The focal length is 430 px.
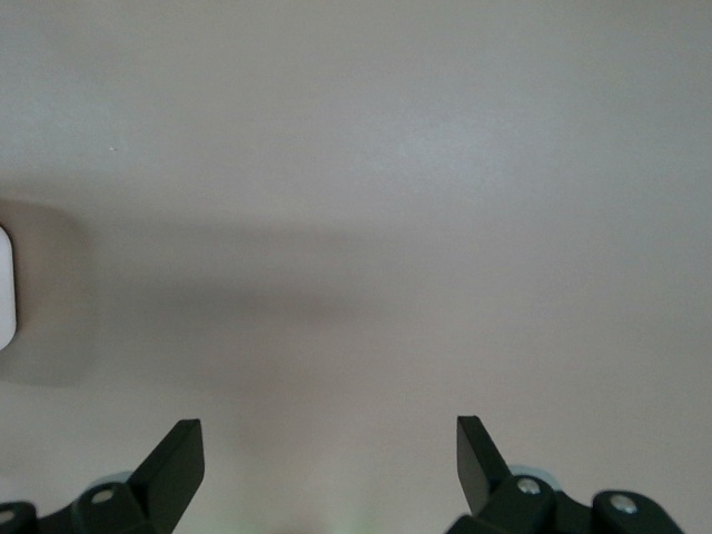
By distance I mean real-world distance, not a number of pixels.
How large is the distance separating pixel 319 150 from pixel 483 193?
8.54 inches

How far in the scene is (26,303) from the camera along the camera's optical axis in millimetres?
604

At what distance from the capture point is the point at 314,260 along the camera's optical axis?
0.579 m

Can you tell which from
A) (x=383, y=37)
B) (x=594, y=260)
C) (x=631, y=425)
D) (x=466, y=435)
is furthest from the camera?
(x=631, y=425)

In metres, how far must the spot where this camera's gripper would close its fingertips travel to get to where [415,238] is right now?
0.426

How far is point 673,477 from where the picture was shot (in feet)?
2.056

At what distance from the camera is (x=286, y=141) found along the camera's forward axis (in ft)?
1.802

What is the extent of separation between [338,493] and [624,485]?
42.6 centimetres

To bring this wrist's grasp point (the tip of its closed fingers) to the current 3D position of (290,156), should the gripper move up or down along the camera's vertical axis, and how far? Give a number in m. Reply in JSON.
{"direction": "up", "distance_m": 0.204}

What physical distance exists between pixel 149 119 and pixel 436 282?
429mm

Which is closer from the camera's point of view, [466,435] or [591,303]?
[466,435]

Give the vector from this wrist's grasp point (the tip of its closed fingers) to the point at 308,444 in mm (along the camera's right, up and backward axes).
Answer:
(-63, -201, -472)

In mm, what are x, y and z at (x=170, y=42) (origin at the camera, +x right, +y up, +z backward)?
(-233, 280, -529)

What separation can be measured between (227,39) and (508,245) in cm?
44.1

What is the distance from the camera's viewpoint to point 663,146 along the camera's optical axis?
53.4 centimetres

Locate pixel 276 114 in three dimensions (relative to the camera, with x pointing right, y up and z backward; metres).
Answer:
(-0.104, 0.196, -0.542)

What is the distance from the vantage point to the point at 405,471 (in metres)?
0.640

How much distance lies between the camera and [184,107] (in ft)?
1.787

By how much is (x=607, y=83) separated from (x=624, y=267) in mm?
234

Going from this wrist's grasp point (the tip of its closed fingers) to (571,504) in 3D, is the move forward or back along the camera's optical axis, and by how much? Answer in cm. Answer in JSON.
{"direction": "back", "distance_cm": 5.9}

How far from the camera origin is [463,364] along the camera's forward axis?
1.976ft

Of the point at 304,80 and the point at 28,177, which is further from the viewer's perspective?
the point at 28,177

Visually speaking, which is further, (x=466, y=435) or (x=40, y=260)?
(x=40, y=260)

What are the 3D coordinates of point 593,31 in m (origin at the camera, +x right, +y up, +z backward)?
(0.281, 0.284, -0.510)

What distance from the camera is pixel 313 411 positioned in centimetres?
62.5

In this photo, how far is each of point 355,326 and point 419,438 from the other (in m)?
0.196

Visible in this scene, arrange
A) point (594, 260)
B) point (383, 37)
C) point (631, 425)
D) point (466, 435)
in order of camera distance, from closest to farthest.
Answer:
point (466, 435), point (383, 37), point (594, 260), point (631, 425)
